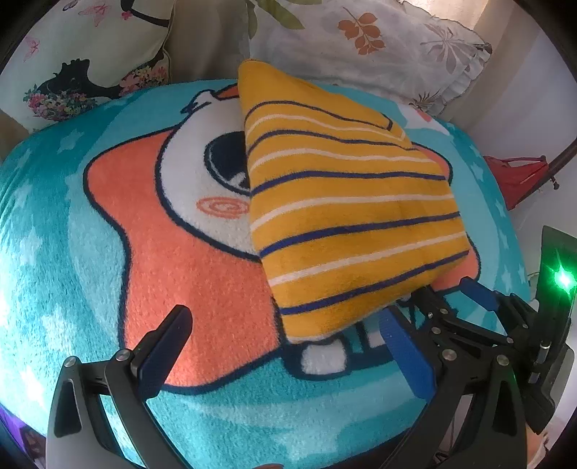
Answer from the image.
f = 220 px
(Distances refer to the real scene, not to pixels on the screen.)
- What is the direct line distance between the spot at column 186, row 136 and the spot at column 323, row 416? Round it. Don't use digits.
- Thirty-one centimetres
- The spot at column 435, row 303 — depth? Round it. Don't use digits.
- Fourteen centimetres
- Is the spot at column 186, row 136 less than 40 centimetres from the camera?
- Yes
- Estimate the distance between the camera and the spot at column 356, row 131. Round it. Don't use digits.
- Nineteen centimetres
